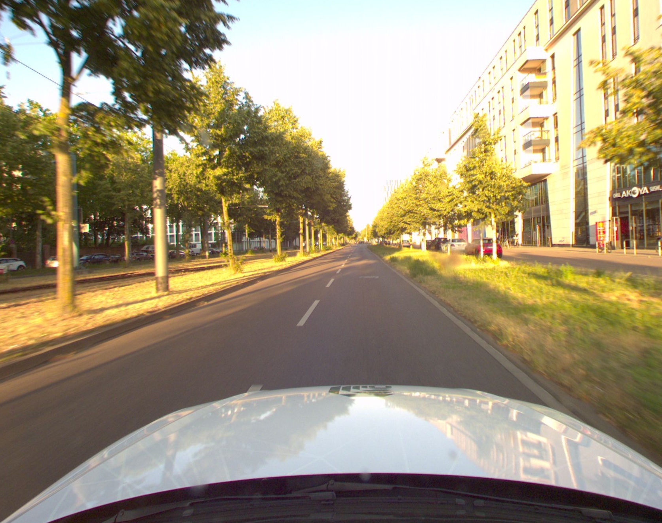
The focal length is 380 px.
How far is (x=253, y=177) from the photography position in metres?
19.3

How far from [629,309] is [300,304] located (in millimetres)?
6696

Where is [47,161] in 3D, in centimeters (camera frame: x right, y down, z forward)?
(-1384, -488, 1958)

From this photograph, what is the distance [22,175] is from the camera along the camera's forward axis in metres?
19.1

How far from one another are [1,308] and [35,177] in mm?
12141

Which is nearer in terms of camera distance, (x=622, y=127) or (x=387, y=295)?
(x=622, y=127)

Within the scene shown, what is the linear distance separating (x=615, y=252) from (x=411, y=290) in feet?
64.2

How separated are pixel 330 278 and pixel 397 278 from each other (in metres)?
3.03

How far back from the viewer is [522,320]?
6232 millimetres

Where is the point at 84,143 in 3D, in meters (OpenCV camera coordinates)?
(-5.39, -2.57, 8.71)

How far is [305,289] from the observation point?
12834 millimetres

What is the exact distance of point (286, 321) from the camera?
7.61 meters

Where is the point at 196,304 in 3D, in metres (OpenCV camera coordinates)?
(-3.35, 1.06, 10.03)

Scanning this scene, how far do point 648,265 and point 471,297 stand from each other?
12.0 meters

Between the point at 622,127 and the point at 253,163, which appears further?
the point at 253,163

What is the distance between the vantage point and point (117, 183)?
136ft

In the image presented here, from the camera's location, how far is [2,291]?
1535 cm

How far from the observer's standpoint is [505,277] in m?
11.8

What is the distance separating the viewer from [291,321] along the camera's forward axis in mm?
7589

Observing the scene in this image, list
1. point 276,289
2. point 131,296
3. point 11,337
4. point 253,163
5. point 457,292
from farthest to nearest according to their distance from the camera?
1. point 253,163
2. point 276,289
3. point 131,296
4. point 457,292
5. point 11,337

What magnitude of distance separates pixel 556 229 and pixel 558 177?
4.89m

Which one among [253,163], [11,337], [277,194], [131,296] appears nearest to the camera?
[11,337]

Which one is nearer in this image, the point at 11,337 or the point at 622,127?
the point at 11,337
